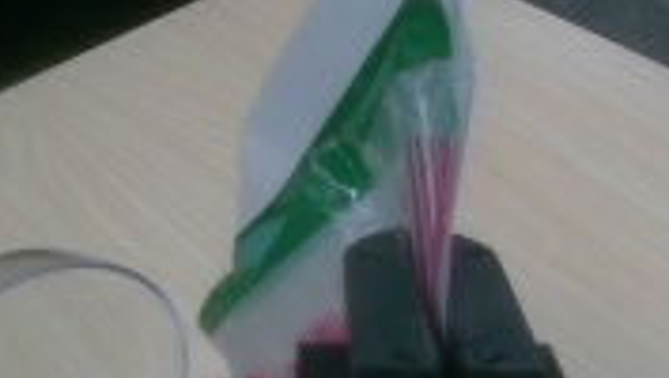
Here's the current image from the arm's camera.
depth order pixel (489,35) vs pixel (285,183) - farther:
pixel (489,35)
pixel (266,311) camera distance:
16 cm
depth at pixel (137,217):
46 cm
3D dist pixel (659,126) to pixel (137,217):
31 cm
farthest of pixel (659,126) and pixel (432,243):
pixel (659,126)
pixel (77,194) distance from lens:
47 cm
